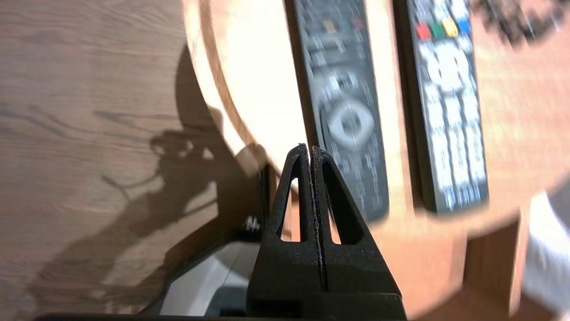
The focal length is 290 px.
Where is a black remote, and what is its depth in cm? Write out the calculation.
Position in the image: (327, 21)
Edges: (304, 114), (377, 102)
Size in pixels = √((377 - 304)² + (114 - 102)²) = 74 px
Physical size ≈ 5.2 cm
Distance = focal length × physical size / size in pixels = 290 × 5.2 / 74 = 20.4 cm
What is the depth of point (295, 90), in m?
0.21
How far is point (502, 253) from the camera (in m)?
0.33
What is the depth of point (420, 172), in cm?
22.9
